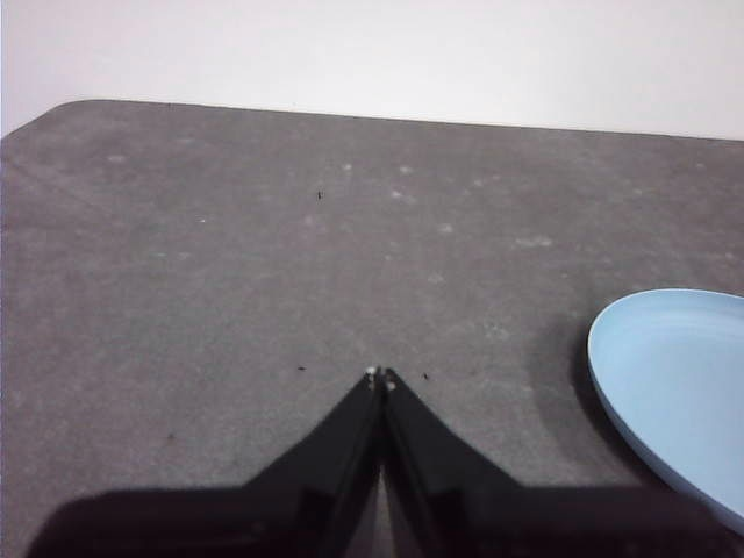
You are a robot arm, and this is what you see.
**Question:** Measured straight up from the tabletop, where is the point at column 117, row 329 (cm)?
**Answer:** approximately 0.0 centimetres

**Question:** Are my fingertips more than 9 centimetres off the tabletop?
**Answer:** yes

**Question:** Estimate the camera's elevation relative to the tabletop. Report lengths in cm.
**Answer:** approximately 21.5 centimetres

